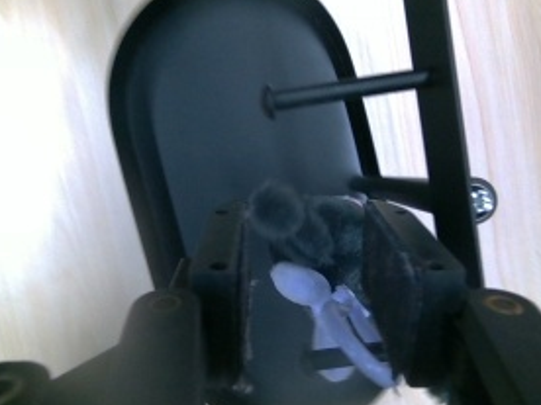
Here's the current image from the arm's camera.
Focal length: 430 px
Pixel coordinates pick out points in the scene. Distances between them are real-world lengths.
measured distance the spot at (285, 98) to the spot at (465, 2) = 23.3 cm.
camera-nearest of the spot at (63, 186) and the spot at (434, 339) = The spot at (434, 339).
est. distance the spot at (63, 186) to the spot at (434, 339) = 28.1 cm.
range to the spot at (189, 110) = 28.5 cm.
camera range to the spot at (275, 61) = 28.0 cm.
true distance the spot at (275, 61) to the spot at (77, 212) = 17.1 cm.
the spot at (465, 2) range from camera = 27.5 cm.
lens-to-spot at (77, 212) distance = 29.6 cm.
